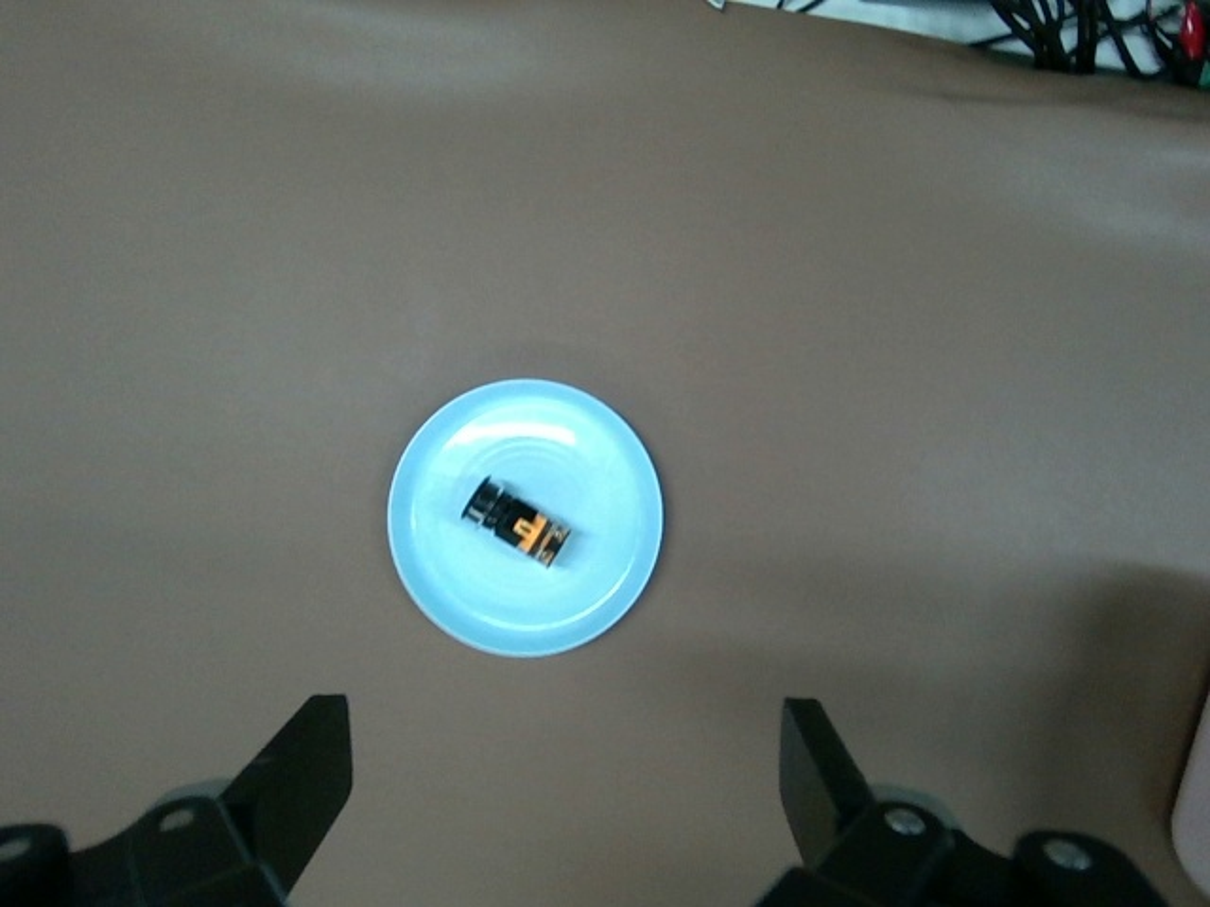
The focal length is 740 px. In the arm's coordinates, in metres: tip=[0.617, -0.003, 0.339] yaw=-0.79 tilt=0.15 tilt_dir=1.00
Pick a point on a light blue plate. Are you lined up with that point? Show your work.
Light blue plate: at (560, 452)
Where the gripper would land: (614, 582)
Offset right in the picture: about -0.036 m
Offset up in the picture: about 0.089 m
Picture right, in the arm's axes = (cos(yaw), sin(yaw)) = (cos(-0.79), sin(-0.79)) = (0.704, -0.710)
Picture up, in the arm's axes = (-sin(yaw), cos(yaw)) = (0.710, 0.704)
Move = offset right * picture right + offset up * picture up = -0.036 * (0.704, -0.710) + 0.089 * (0.710, 0.704) = (0.038, 0.088) m
New position = tip + move = (0.617, -0.003) + (0.038, 0.088) = (0.655, 0.085) m
Distance to move = sqrt(0.038^2 + 0.088^2) = 0.096 m
Lined up (within 0.02 m)? 0.096 >= 0.02, so no
